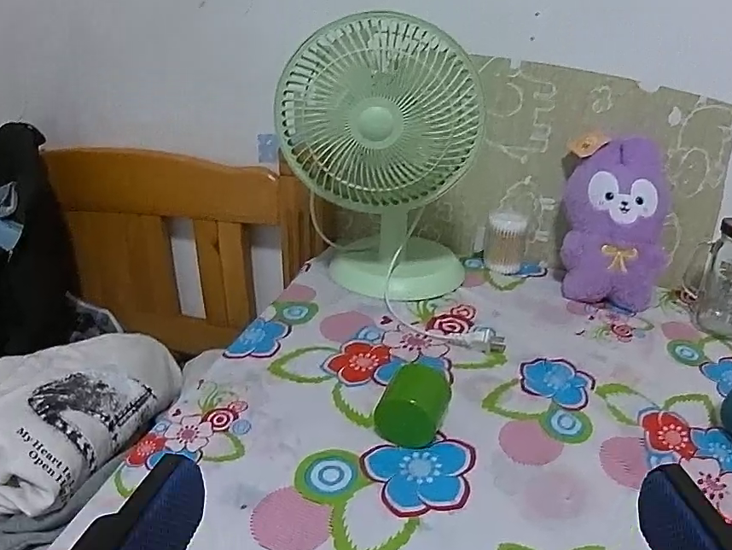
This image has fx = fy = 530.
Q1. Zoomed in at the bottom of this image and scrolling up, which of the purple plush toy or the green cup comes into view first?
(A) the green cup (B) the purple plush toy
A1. A

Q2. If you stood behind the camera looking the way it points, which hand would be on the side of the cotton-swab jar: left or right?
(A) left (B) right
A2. B

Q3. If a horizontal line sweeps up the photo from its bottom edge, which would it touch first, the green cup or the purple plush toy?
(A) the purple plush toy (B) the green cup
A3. B

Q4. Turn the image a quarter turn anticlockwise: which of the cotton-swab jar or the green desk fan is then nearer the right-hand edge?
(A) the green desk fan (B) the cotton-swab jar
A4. B

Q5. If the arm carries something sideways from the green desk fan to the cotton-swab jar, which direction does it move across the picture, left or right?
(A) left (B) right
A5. B

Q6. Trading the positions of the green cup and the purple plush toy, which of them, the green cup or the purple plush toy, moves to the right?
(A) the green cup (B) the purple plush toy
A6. A

